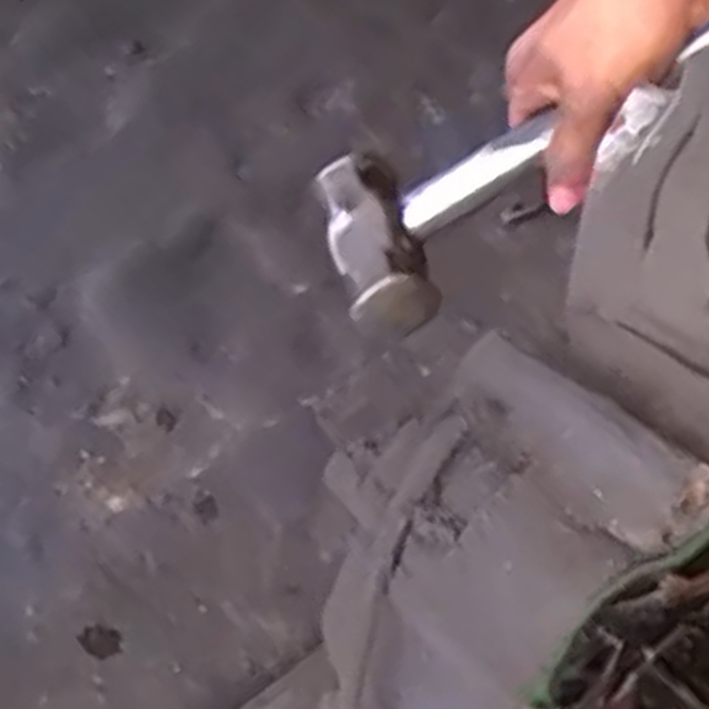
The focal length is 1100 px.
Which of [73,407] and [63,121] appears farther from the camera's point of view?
[63,121]

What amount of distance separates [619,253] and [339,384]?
0.449 meters

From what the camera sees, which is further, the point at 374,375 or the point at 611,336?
the point at 374,375

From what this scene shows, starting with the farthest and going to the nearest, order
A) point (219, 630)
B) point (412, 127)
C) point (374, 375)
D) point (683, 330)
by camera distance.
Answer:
point (412, 127), point (374, 375), point (219, 630), point (683, 330)

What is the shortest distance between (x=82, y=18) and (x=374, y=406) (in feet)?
2.057

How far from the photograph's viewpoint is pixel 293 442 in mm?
801

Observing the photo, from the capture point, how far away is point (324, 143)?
3.341ft

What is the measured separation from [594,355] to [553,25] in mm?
177

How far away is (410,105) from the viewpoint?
103.6cm

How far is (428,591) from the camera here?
34.3 centimetres

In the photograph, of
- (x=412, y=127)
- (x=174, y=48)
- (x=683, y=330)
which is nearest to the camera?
(x=683, y=330)

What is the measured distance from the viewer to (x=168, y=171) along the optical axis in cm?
100.7

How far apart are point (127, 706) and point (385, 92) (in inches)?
24.02

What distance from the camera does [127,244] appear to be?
936 millimetres

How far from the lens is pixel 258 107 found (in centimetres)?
104.6

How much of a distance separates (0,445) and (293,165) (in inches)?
15.07

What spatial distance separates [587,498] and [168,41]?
0.933m

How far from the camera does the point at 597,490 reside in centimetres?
33.2

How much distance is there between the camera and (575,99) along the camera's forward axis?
0.485 metres

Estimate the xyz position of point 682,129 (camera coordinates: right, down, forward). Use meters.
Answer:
(0.110, -0.076, 0.372)

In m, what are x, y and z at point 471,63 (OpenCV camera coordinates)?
(0.115, -0.284, 1.062)

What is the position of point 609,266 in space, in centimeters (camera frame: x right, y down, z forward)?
(9.1, -3.2, 39.6)
